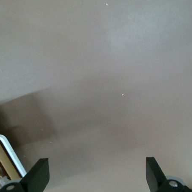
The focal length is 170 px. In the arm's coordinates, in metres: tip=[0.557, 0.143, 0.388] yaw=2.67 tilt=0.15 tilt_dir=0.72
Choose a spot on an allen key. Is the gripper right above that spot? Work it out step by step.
Allen key: pixel (7, 151)
Spot straight below the gripper: (110, 88)
Offset right in the picture ≈ -0.300 m
Offset up in the picture ≈ -0.162 m
Picture right, in the arm's axes = (cos(yaw), sin(yaw)) = (cos(2.67), sin(2.67)) = (-0.891, 0.454)
Picture up, in the arm's axes = (-sin(yaw), cos(yaw)) = (-0.454, -0.891)
Move = offset right · picture right + offset up · picture up = -0.300 · (-0.891, 0.454) + (-0.162) · (-0.454, -0.891) = (0.341, 0.008) m
Goal = tip + move = (0.557, 0.143) + (0.341, 0.008) = (0.898, 0.151) m
Length of the move = √(0.341² + 0.008²) = 0.341 m
Lined up (within 0.02 m)? 0.341 ≥ 0.02, so no
